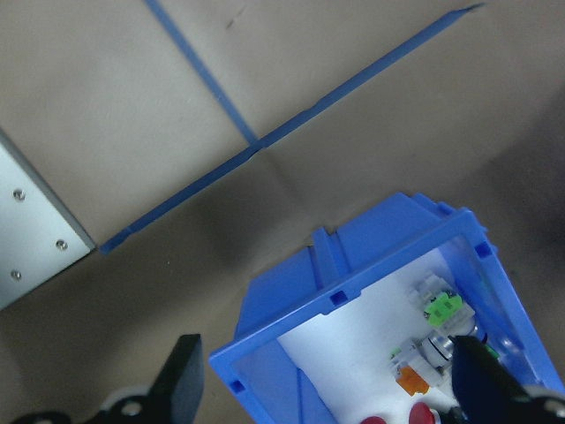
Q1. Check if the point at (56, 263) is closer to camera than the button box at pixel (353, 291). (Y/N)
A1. N

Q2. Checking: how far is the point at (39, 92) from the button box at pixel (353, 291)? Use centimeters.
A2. They're about 32.8 centimeters apart.

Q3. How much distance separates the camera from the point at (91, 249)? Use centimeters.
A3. Maybe 40.2 centimeters.

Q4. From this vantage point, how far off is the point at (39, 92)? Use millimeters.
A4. It's 369 millimeters away.

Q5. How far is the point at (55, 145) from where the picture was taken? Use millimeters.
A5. Its depth is about 380 millimeters.

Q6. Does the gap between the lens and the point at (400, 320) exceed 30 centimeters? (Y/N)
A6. Y

